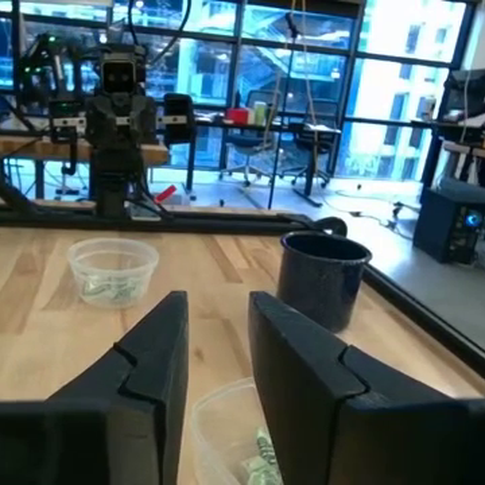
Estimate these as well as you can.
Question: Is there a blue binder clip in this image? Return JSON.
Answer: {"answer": false}

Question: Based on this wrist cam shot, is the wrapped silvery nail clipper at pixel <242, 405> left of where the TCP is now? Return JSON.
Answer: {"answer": null}

